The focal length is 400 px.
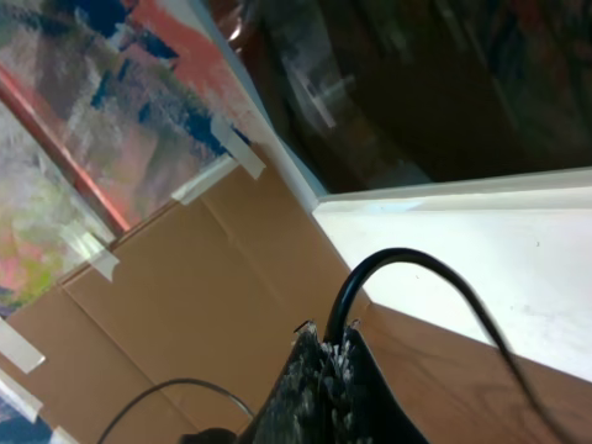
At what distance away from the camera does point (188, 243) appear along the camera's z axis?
107.6cm

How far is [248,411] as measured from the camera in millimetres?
1132

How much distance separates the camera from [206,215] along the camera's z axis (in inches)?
43.01

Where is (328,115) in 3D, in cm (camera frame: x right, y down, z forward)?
(8.9, -28.6, 106.7)

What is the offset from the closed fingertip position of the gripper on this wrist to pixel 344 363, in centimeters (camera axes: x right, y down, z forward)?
(0.3, -0.6, -1.6)

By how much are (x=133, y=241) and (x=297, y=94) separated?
0.571 m

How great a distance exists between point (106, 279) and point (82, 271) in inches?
2.24

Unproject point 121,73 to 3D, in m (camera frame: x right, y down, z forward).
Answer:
(-0.435, -0.373, 1.026)

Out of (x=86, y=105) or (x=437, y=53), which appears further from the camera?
(x=437, y=53)

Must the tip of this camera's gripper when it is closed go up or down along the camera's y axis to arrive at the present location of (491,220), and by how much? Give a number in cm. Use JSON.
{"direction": "up", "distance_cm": 3.7}

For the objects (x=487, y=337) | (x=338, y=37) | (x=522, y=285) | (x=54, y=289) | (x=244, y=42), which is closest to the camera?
(x=522, y=285)

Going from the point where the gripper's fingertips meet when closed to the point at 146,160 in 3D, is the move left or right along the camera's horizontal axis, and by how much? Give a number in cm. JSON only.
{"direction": "left", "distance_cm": 38.6}

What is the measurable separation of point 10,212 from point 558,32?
1876 millimetres

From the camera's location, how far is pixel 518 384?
70.3 centimetres

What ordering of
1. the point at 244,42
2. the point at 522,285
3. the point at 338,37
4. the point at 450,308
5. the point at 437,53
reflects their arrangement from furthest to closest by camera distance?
the point at 437,53, the point at 338,37, the point at 244,42, the point at 450,308, the point at 522,285

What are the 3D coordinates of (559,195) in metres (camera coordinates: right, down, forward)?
(0.322, -0.033, 0.464)

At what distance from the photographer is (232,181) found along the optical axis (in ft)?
3.665

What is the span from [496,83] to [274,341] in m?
1.158

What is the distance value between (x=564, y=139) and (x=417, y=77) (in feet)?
2.357

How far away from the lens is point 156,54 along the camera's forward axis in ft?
3.453

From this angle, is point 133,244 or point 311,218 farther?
point 311,218

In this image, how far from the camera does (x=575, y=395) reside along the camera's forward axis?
24.50 inches

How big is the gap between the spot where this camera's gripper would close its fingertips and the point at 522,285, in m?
0.631

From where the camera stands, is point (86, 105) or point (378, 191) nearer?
point (378, 191)

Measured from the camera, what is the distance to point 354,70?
1.167 m

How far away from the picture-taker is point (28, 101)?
0.961 metres

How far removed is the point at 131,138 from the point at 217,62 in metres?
0.312
